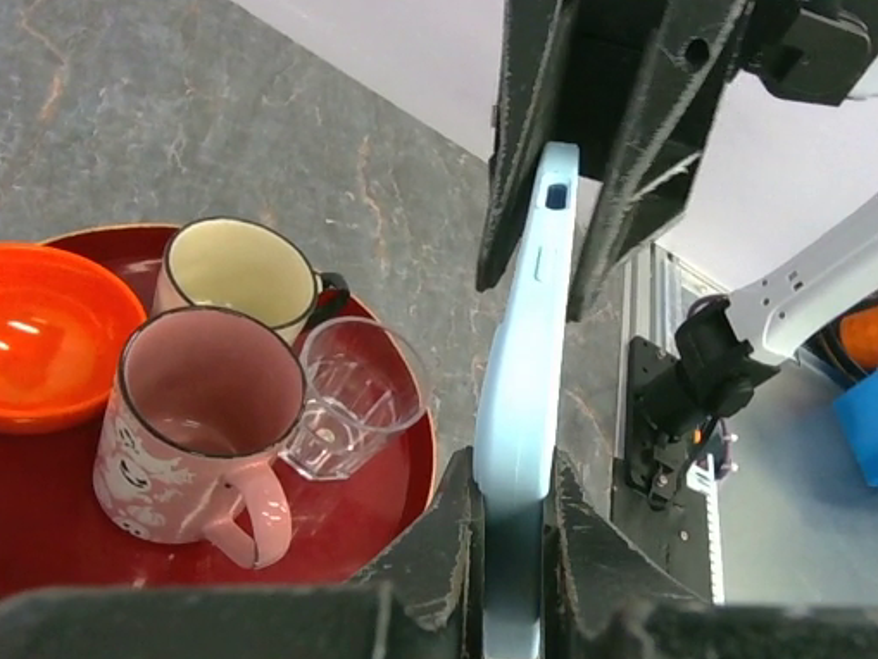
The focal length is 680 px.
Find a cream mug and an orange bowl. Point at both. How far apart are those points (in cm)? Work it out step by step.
Cream mug: at (240, 271), depth ≈ 42.6 cm
Orange bowl: at (33, 330), depth ≈ 37.6 cm
Offset in the image plane ≈ 10.5 cm
Depth offset = 42.6 − 37.6 = 5.0 cm
Straight-line distance = √(offset in the image plane² + depth offset²) = √(10.5² + 5.0²) = 11.6 cm
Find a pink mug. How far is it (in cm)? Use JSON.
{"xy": [206, 411], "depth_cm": 38.4}
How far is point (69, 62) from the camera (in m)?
0.540
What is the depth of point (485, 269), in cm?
20.0
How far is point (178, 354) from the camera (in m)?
0.342
